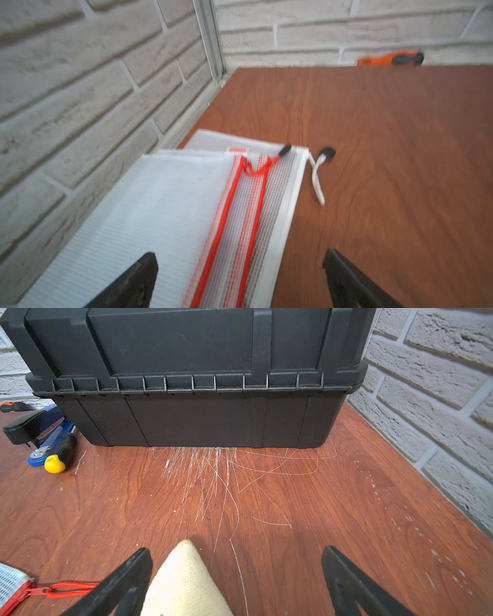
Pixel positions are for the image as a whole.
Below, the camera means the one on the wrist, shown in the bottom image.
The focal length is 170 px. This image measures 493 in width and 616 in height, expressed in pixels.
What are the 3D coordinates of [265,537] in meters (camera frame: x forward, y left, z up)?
(0.178, -0.027, -0.074)

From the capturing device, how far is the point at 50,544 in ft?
0.60

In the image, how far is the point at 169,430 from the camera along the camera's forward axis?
0.26 metres

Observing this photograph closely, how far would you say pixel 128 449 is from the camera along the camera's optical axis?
0.28m

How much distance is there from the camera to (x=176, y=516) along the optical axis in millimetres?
198

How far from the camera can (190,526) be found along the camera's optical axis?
0.620 ft

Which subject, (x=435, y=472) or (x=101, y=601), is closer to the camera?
(x=101, y=601)

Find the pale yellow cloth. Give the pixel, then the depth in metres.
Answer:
[183,582], 0.138 metres

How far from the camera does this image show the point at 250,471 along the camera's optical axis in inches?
9.37

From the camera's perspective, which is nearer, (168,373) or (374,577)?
(374,577)

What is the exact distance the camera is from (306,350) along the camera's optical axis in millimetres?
176

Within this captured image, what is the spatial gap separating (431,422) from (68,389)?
0.59m

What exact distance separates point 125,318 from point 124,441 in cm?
16.6

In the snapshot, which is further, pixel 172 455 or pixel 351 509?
pixel 172 455

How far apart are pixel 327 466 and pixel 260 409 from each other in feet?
0.40

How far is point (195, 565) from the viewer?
0.15 metres

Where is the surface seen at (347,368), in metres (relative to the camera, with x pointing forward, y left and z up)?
(0.185, -0.116, 0.091)

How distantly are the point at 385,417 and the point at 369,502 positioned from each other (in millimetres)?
336
